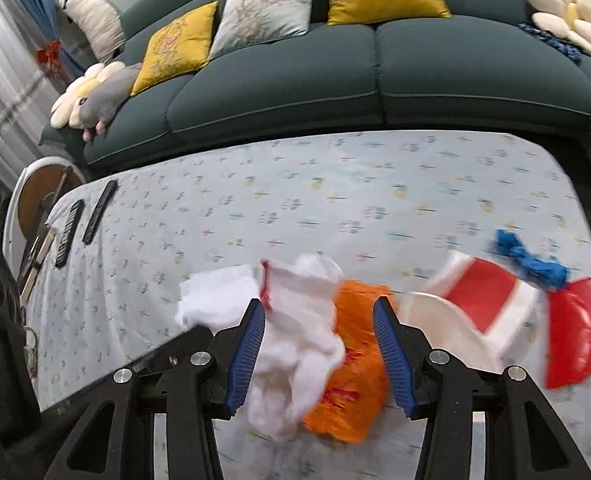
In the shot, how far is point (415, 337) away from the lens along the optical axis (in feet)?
0.291

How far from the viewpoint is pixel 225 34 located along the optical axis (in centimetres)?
81.3

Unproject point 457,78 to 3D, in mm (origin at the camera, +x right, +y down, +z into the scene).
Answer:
(388, -400, 499)

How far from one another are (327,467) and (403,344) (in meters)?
0.170

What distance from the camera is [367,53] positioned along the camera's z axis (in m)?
0.602

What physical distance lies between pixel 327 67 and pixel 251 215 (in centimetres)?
52.8

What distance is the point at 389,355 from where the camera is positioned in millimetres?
94

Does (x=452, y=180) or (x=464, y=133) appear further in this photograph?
(x=464, y=133)

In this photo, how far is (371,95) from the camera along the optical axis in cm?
61.8

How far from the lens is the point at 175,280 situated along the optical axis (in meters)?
0.314

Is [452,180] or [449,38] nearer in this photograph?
[452,180]

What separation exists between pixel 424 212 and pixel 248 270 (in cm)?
19.2

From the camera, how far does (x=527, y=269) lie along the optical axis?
18.3cm

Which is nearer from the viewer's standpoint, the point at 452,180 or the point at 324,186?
the point at 452,180

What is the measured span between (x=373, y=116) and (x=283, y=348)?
0.688 metres

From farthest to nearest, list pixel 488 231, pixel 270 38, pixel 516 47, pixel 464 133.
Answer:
1. pixel 270 38
2. pixel 516 47
3. pixel 464 133
4. pixel 488 231

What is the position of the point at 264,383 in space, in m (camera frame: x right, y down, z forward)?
(-0.022, 0.096, 0.167)

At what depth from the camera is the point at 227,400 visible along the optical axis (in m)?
0.068

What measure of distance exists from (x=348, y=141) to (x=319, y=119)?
1.360 ft

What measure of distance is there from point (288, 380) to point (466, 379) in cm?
12.4

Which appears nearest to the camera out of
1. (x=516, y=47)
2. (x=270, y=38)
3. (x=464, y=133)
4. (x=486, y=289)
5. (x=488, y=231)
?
(x=486, y=289)

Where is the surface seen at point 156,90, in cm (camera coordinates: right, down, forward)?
(-59.9, -62.0, 92.0)

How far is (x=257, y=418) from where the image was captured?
0.167m
